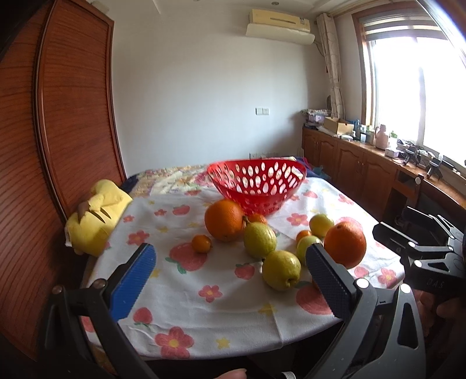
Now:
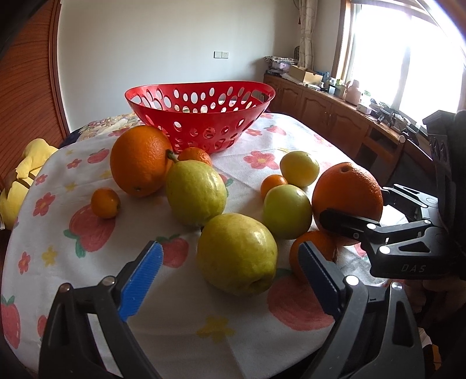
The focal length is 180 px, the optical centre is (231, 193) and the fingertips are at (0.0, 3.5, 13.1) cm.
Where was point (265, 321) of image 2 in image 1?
[295, 307]
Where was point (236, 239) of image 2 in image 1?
[281, 259]
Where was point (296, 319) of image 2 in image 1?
[311, 308]
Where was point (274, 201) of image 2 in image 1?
[302, 245]
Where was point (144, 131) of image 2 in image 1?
[229, 203]
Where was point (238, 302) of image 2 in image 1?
[281, 296]
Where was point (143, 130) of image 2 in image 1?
[228, 203]
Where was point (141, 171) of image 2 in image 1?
[229, 227]
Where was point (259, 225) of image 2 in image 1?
[293, 255]
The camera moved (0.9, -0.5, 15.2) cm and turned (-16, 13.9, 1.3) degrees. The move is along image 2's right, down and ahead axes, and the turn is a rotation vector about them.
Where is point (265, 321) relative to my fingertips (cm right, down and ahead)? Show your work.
In image 1: (295, 307)
Lens distortion: too large to triangulate
Depth ≈ 11.5 cm
Right of the camera ≈ 2.7 cm
Down from the camera ≈ 10.3 cm
Offset = (right, down, depth) − fingertips = (2.7, 10.3, 11.5) − (0.0, 3.5, 13.1) = (2.7, 6.8, -1.6) cm
Would the fingertips close on that exact spot? no
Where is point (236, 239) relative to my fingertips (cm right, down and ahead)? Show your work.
In image 1: (281, 259)
Lens distortion: too large to triangulate
Depth ≈ 10.6 cm
Right of the camera = (x − centre x) × depth ÷ focal length = (236 − 231) × 10.6 ÷ 180 = 0.3 cm
Down from the camera = (y − centre y) × depth ÷ focal length = (239 − 193) × 10.6 ÷ 180 = 2.7 cm
Offset = (right, down, depth) − fingertips = (0.3, 2.7, 10.6) − (0.0, 3.5, 13.1) = (0.3, -0.8, -2.5) cm
Would the fingertips close on that exact spot? maybe
